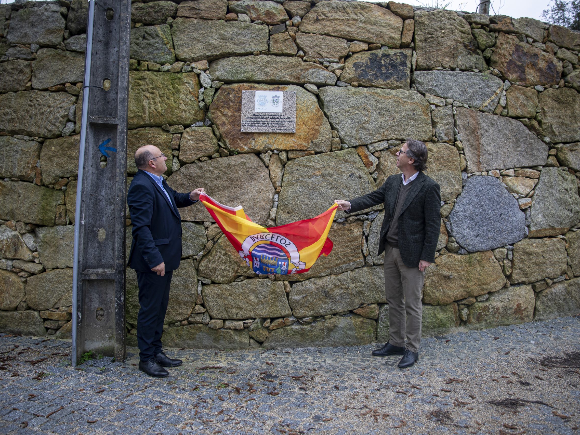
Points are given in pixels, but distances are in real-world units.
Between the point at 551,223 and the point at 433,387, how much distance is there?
2594mm

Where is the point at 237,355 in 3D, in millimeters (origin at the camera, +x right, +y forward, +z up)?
(-499, 3576, -1303)

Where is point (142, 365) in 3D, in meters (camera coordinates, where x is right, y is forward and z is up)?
(-1.21, 3.12, -1.21)

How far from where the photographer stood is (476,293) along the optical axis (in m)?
3.99

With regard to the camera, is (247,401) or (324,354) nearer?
(247,401)

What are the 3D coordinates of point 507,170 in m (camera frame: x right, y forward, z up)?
(2.41, 4.13, 0.52)

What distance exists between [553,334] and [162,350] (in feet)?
12.8

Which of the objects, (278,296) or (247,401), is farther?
(278,296)

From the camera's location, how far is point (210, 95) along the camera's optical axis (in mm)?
3762

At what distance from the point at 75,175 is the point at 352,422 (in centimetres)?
338

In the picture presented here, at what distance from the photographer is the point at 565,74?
14.1ft

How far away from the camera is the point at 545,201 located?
4.20 metres

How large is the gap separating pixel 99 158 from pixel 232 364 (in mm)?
2193

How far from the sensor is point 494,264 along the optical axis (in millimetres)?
4033

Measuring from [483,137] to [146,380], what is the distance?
401cm

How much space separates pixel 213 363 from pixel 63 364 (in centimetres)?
126

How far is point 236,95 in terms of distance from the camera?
376 centimetres

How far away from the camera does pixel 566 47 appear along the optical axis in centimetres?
428

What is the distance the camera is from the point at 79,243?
129 inches

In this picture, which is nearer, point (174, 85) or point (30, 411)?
point (30, 411)

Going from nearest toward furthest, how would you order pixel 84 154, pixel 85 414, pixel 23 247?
1. pixel 85 414
2. pixel 84 154
3. pixel 23 247

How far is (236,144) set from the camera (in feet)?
12.3

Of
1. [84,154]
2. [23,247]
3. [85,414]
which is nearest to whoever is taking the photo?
[85,414]
